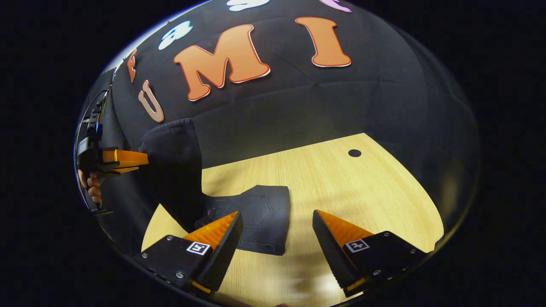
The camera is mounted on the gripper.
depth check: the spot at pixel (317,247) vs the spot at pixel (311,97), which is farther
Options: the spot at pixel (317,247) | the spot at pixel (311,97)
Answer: the spot at pixel (311,97)
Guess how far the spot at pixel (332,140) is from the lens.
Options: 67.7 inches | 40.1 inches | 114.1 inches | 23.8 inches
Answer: 23.8 inches
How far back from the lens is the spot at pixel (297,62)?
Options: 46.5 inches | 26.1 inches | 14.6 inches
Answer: 14.6 inches
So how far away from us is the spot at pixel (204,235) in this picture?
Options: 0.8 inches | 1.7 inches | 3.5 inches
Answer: 3.5 inches
